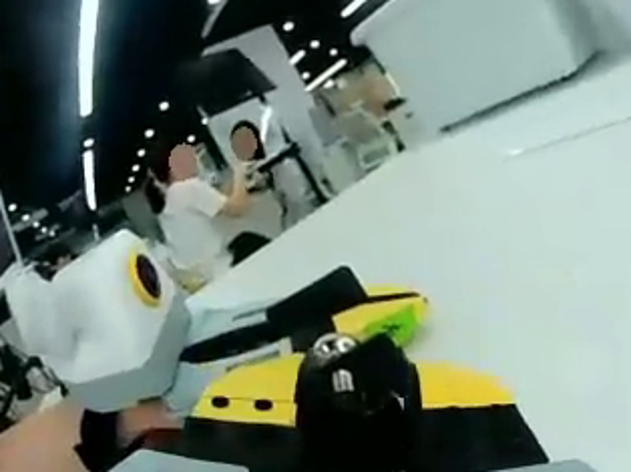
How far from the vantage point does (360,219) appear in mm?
537

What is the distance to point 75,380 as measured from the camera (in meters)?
0.169

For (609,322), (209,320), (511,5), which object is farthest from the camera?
(511,5)

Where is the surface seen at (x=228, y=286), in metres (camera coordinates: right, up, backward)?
(-0.125, -0.075, -0.602)

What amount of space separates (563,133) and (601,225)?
216mm

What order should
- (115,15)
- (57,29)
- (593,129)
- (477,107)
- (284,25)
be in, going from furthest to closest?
(284,25), (115,15), (57,29), (477,107), (593,129)

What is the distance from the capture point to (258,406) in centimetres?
9.1

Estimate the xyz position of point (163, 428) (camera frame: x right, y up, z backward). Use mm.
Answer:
(-79, -102, -194)

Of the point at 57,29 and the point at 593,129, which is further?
the point at 57,29

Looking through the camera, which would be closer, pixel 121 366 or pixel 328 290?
pixel 121 366

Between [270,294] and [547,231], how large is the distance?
11.47 inches

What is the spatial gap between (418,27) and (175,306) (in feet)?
2.245

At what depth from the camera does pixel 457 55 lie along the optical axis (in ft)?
2.238

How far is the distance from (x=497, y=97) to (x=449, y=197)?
407 millimetres

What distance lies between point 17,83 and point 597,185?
14.117 ft

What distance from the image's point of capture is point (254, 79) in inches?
84.19

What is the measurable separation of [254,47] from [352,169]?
1.996 meters

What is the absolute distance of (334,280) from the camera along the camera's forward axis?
20.8 cm

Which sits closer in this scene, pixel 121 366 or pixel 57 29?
pixel 121 366

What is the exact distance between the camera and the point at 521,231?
0.809ft

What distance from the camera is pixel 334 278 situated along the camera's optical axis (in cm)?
20.8

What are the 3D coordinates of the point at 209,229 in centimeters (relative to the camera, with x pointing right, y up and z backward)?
(-47.2, 1.7, -187.0)

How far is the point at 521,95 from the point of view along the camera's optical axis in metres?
0.678
